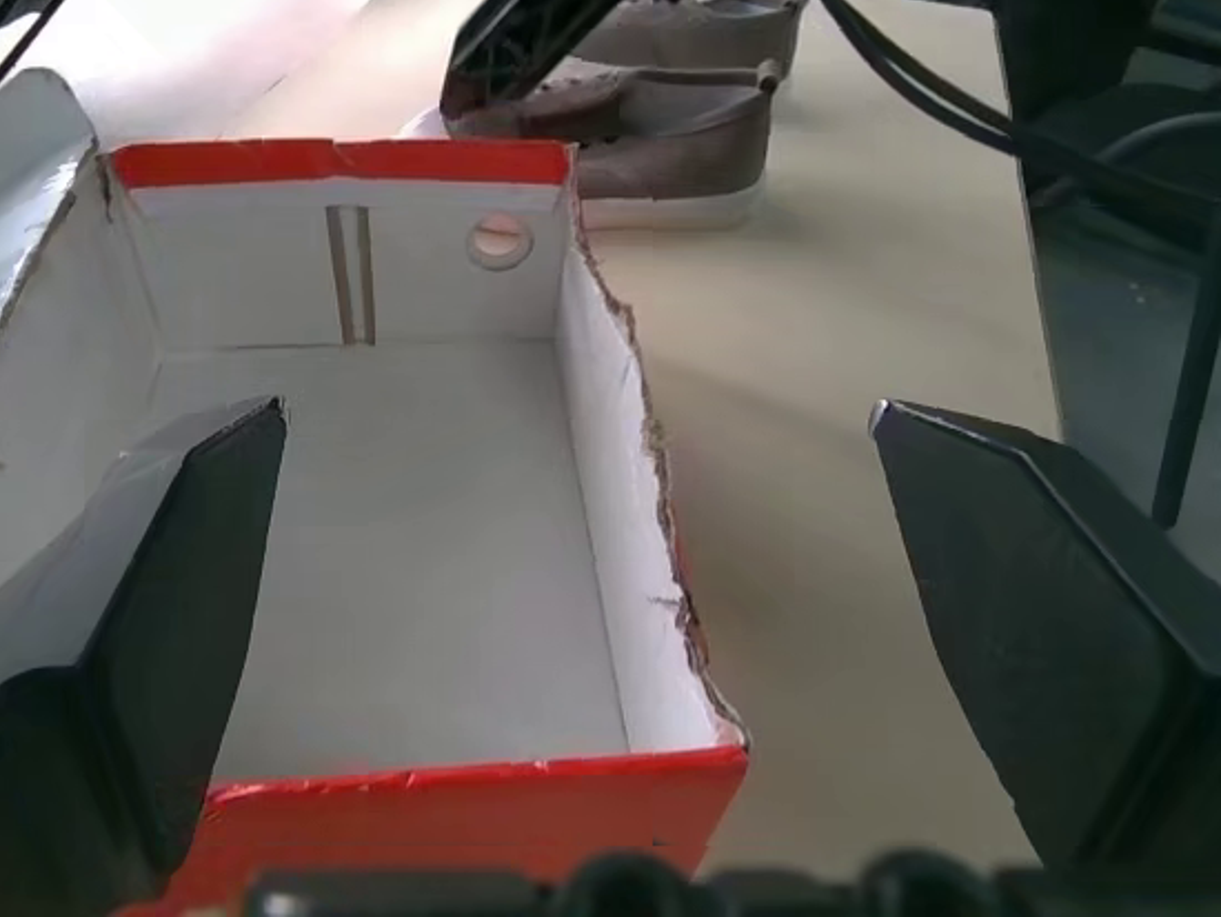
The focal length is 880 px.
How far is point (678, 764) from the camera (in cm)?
13.2
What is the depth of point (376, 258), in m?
0.294
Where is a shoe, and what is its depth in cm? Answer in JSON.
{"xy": [671, 140], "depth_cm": 36.9}
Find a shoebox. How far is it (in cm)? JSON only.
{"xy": [345, 274], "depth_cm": 29.7}
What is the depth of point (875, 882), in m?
0.052
